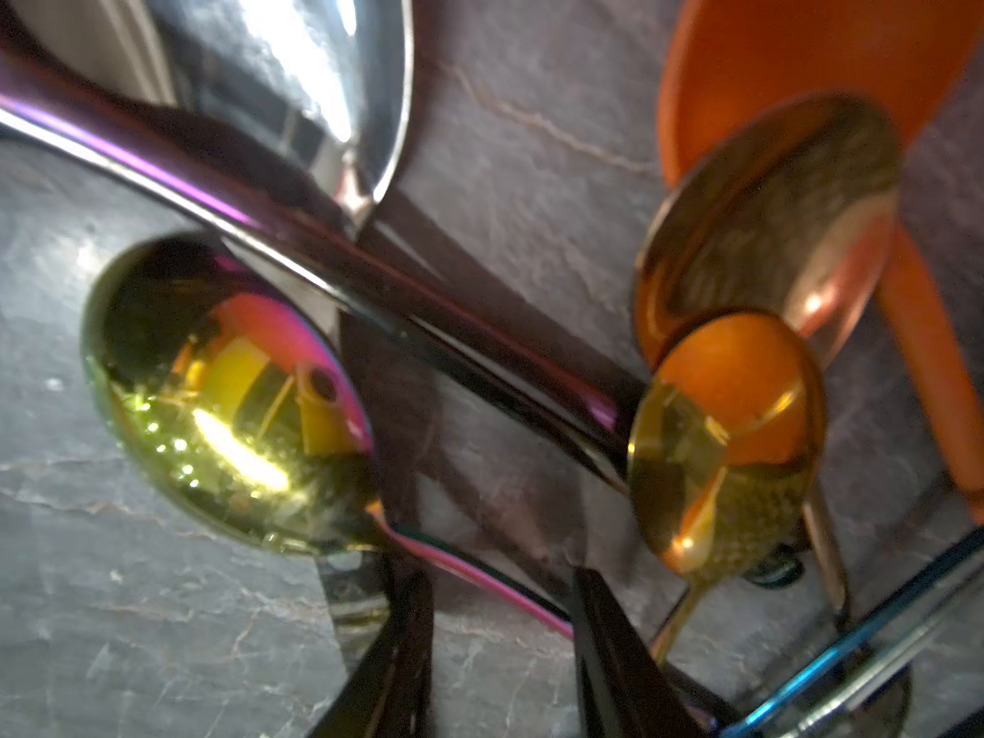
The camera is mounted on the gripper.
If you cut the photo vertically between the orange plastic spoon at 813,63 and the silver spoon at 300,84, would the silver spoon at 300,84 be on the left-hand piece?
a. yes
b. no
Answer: a. yes
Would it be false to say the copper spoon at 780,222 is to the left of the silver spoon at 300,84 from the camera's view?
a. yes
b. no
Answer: a. yes
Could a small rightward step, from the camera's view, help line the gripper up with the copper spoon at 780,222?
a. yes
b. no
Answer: a. yes
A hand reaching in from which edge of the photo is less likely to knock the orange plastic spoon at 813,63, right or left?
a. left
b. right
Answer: a. left
